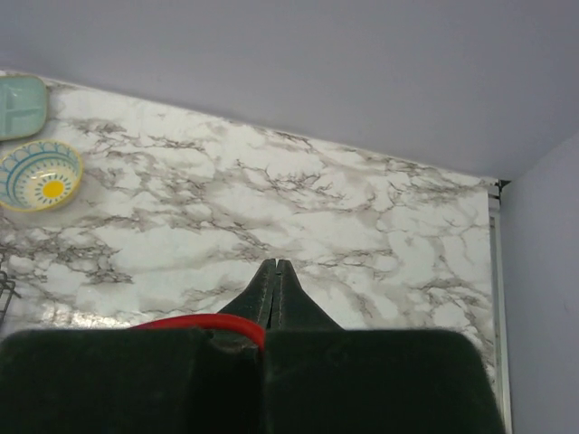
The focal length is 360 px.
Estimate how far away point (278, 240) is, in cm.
57.5
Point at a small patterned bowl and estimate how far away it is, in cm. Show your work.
Position in the image: (41, 172)
Endpoints: (41, 140), (41, 209)
Span in pixels = 209 − 140 = 69 px
True span ≈ 10.6 cm
Depth = focal length × true span / span in pixels = 360 × 10.6 / 69 = 55.3 cm
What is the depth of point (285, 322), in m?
0.08
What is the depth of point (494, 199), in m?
0.66
